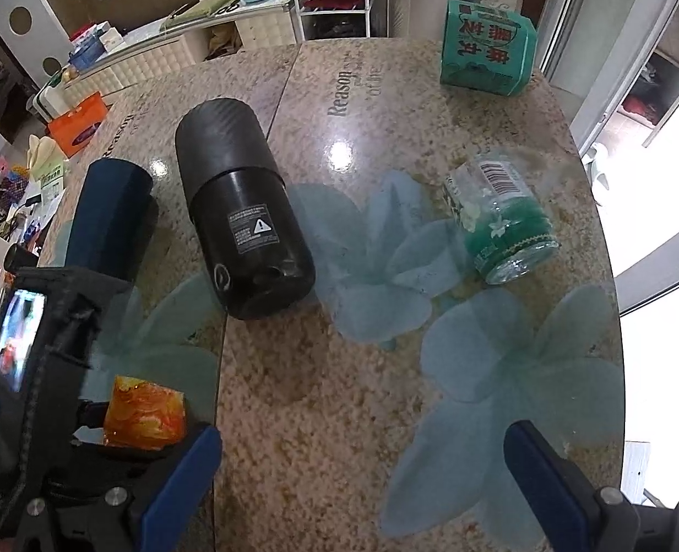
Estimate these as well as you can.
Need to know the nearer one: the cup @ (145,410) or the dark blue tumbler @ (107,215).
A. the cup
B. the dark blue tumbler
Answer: A
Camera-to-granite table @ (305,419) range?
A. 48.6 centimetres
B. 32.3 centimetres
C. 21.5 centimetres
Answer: C
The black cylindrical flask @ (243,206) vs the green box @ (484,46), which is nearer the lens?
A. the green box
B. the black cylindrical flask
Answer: B
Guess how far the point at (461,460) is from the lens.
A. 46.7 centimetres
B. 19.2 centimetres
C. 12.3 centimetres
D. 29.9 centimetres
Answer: B
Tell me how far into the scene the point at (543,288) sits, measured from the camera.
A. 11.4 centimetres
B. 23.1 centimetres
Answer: B
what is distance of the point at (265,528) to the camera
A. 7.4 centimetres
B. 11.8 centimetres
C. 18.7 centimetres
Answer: C
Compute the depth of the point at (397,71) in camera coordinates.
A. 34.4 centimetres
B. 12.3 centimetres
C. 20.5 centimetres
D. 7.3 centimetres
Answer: A
